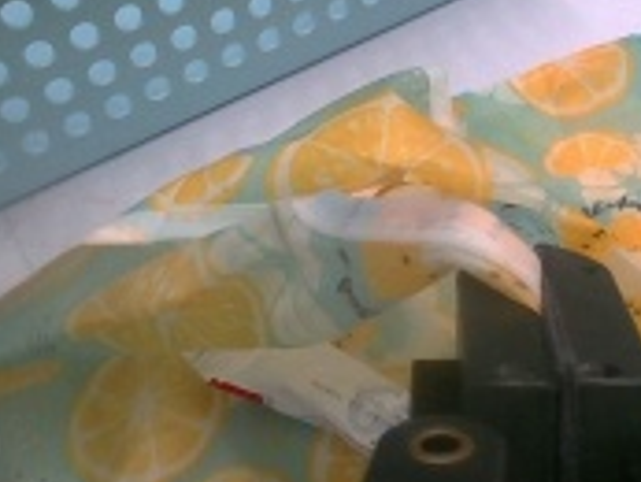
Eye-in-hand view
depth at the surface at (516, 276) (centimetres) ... 10.3
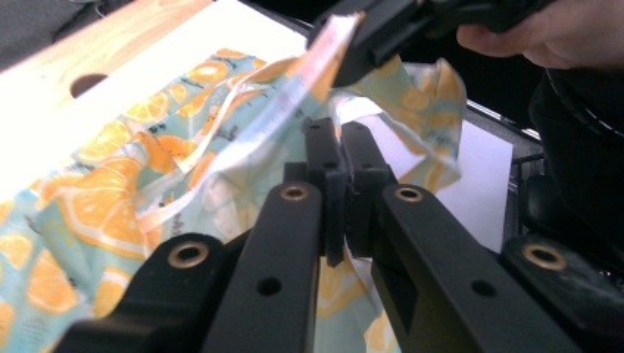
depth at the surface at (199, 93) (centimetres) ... 37.9
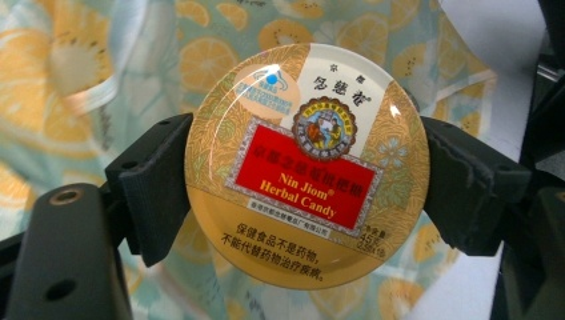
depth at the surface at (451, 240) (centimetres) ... 7.3
